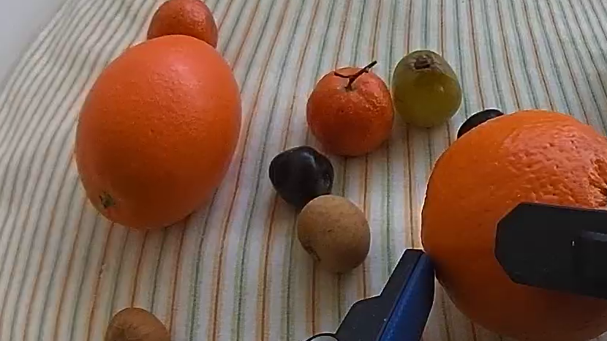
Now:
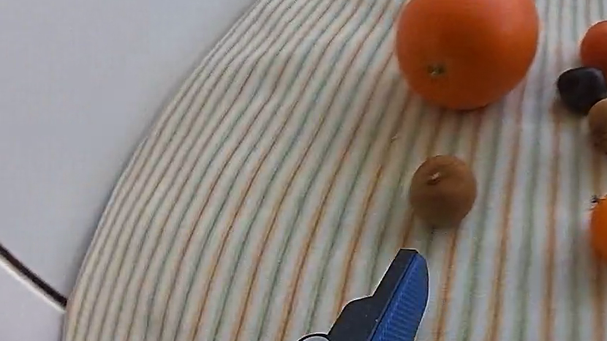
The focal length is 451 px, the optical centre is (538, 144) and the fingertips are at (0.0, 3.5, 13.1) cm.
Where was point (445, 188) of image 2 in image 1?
out of view
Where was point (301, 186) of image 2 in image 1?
[35, 339]
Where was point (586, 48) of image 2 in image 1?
[312, 113]
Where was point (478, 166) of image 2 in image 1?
[181, 303]
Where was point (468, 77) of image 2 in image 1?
[141, 201]
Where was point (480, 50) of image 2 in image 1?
[146, 168]
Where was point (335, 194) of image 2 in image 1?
out of view
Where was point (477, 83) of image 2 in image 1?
[157, 204]
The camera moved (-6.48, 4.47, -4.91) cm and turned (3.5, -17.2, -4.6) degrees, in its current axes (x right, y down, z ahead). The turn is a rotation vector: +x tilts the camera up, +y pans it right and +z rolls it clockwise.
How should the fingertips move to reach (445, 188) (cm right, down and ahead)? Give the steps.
Same point in image 1: out of view, so can't triangulate
Estimated depth ≈ 15.7 cm
Right of the camera = (x − centre x) × depth ÷ focal length = (445 − 538) × 15.7 ÷ 451 = -3.2 cm
Down from the camera = (y − centre y) × depth ÷ focal length = (188 − 144) × 15.7 ÷ 451 = 1.5 cm
From the fingertips = (right, down, depth) − fingertips = (-3.2, 1.5, 15.7) − (0.0, 3.5, 13.1) = (-3.2, -2.0, 2.6) cm
Would closing now pinch that exact spot? no
